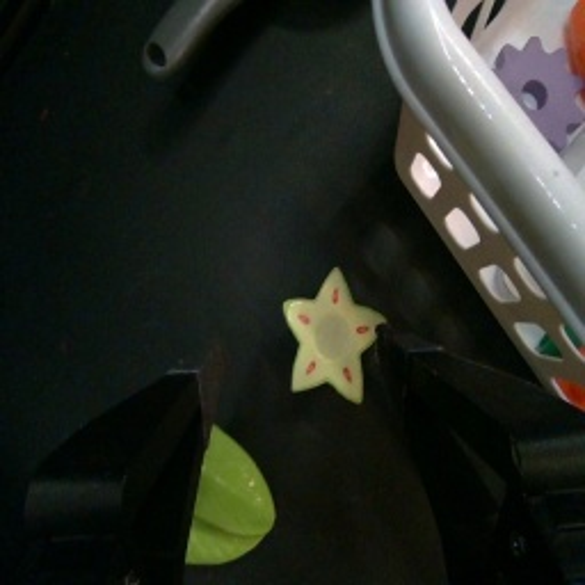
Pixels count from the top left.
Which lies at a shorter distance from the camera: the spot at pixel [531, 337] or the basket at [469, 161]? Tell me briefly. Going with the basket at [469, 161].
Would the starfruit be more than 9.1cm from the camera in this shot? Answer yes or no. yes
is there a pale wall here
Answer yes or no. no
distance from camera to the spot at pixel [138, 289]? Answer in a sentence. That's 19.3cm.
